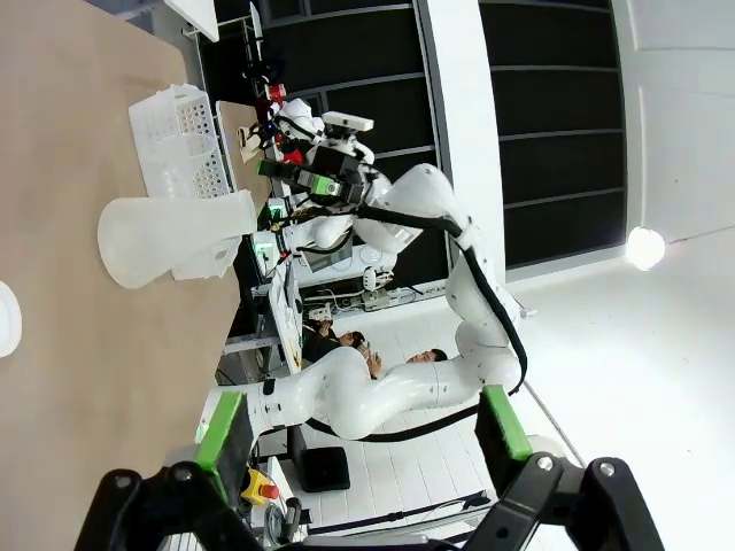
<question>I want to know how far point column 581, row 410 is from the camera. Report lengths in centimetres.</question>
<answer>About 332.6 centimetres.</answer>
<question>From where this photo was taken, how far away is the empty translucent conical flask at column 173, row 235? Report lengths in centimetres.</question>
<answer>Roughly 39.6 centimetres from the viewpoint.</answer>
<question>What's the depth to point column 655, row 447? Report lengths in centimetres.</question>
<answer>268.8 centimetres or so.</answer>
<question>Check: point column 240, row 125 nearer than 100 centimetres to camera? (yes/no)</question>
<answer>no</answer>
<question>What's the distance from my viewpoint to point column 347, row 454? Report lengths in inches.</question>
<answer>Maybe 126.6 inches.</answer>
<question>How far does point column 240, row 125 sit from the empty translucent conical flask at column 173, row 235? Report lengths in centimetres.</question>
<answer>Close to 172.0 centimetres.</answer>
